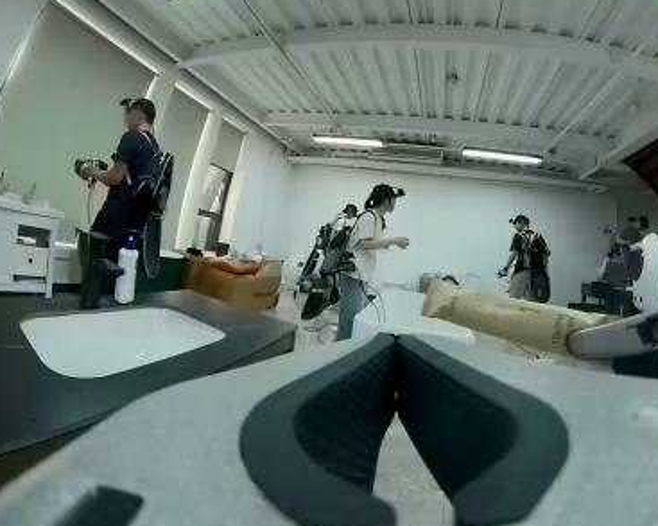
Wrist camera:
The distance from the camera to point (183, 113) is 3.33 m.
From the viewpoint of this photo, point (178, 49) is 2.54 m away.
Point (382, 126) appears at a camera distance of 3.55 m.
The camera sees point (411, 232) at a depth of 4.59 m.
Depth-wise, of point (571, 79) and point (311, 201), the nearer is point (571, 79).
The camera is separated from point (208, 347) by 0.64 m.
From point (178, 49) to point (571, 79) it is 4.50 m.
